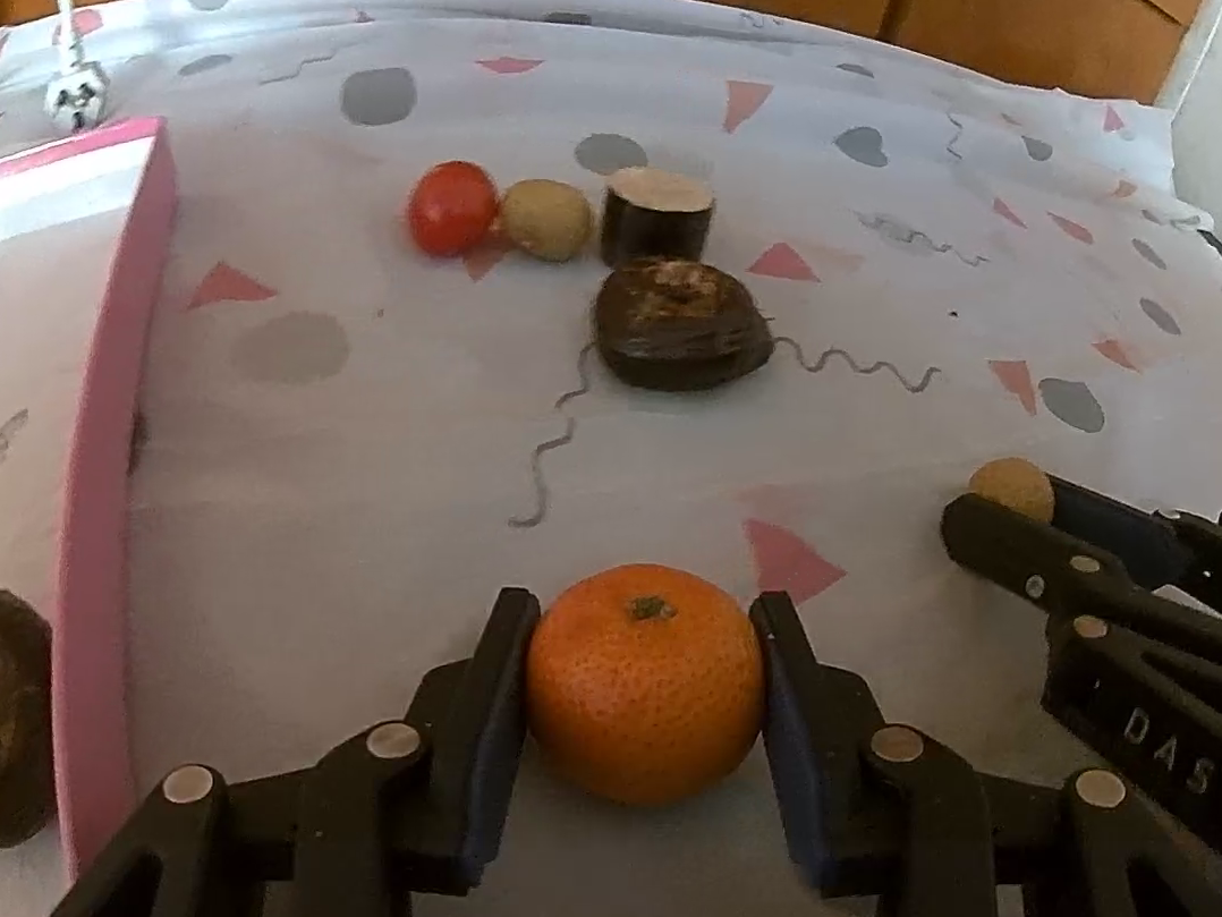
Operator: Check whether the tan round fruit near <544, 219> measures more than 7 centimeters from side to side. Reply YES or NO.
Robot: NO
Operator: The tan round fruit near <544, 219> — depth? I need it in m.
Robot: ~0.198 meters
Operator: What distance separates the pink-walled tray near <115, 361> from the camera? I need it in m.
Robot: ~0.127 meters
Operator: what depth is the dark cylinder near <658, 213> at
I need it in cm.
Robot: ~19.9 centimeters
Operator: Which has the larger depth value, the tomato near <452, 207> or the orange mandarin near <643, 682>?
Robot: the tomato
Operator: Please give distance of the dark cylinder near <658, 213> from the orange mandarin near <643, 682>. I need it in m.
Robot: ~0.146 meters
